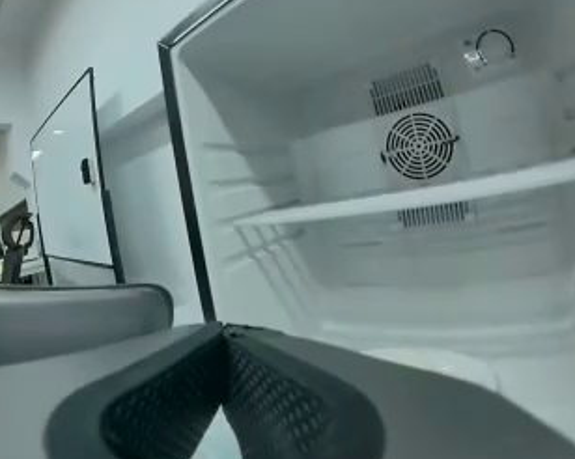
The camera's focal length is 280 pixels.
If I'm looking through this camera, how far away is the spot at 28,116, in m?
1.707 m
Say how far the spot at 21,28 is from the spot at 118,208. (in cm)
215.5 cm
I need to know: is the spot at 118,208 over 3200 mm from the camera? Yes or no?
no
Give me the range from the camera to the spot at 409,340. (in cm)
36.4 cm
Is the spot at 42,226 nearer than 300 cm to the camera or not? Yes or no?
yes
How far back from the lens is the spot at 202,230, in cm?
26.0 cm
